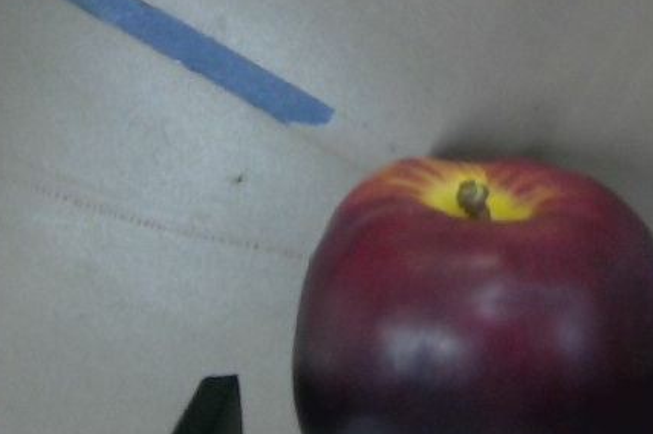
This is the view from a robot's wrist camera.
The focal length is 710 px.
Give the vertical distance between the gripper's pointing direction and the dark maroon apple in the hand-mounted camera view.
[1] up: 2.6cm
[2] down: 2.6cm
1

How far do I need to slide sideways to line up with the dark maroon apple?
Right: 0.2cm.

